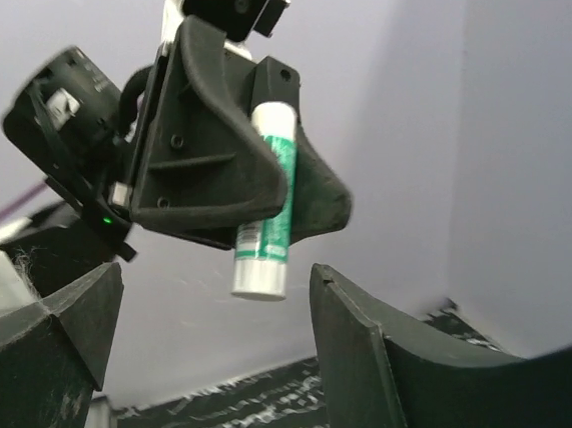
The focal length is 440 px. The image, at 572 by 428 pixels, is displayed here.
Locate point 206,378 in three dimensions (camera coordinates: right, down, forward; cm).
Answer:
(-15.1, 31.4, 80.8)

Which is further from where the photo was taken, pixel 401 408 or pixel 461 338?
pixel 461 338

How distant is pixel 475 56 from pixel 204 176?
74.2cm

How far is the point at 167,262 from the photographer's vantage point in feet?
2.348

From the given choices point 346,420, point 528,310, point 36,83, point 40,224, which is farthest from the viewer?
point 528,310

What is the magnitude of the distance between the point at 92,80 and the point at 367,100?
564 mm

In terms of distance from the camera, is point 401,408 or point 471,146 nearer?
point 401,408

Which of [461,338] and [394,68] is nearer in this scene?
[394,68]

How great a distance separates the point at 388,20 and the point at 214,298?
1.796 ft

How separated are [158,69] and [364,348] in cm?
17.6

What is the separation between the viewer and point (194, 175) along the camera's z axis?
17.9cm

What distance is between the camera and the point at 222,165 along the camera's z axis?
0.166m

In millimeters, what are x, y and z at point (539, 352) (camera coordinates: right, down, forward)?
(437, 241, 799)

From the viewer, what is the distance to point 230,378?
806 mm

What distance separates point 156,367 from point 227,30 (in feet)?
2.295

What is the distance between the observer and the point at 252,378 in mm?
804

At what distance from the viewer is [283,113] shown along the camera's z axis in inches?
6.85

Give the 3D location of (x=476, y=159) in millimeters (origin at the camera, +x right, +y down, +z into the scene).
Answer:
(341, -99, 830)

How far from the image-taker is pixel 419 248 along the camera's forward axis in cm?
91.7

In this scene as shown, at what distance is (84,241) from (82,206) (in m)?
0.023

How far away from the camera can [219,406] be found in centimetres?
74.5

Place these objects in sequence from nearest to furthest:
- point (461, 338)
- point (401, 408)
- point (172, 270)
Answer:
point (401, 408) < point (172, 270) < point (461, 338)

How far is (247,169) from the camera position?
0.500 ft
